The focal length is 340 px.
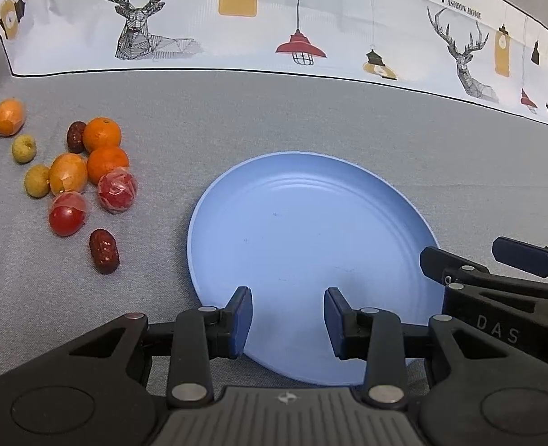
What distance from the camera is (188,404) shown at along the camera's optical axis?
0.058 meters

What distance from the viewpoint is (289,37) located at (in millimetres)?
464

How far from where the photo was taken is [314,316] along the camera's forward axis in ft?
0.742

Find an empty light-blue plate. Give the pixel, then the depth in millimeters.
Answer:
[300, 228], 272 millimeters

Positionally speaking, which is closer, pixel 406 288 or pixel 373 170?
pixel 406 288

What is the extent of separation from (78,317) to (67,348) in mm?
146

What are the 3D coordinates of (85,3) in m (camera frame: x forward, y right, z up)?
(0.378, -0.301, 0.338)

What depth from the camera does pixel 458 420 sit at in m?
0.047

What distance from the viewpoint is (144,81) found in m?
0.360

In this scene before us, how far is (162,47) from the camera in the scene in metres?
0.408

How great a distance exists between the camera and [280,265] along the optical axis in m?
0.248

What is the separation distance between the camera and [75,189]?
0.233m

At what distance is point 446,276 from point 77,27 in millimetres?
562

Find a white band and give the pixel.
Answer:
(255, 3)

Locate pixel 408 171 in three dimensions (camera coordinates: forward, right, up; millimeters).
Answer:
(353, 151, 57)

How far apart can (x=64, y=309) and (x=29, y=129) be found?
21.8 centimetres

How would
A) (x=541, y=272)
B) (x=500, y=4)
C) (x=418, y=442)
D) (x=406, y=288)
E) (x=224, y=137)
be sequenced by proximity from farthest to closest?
1. (x=500, y=4)
2. (x=224, y=137)
3. (x=406, y=288)
4. (x=541, y=272)
5. (x=418, y=442)

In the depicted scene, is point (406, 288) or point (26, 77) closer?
point (406, 288)

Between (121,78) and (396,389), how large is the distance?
423 mm
